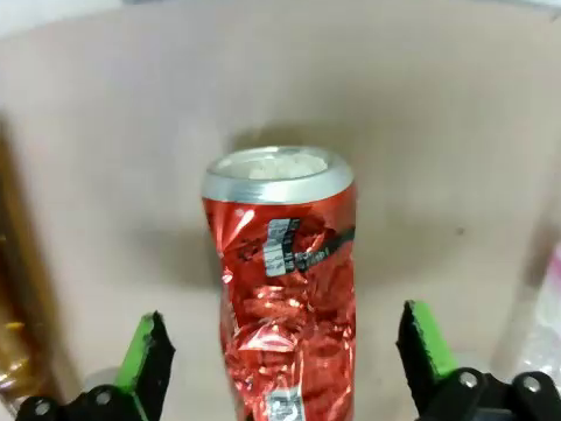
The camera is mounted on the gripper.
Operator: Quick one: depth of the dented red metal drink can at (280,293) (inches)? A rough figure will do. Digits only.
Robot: 5
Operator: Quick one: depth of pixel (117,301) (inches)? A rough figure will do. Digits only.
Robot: 7
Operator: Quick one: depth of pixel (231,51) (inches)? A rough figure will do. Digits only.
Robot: 6
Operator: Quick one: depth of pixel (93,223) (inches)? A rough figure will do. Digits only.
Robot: 7
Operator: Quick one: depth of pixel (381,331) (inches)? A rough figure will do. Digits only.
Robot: 7
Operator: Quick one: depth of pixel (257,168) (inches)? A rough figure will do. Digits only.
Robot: 5
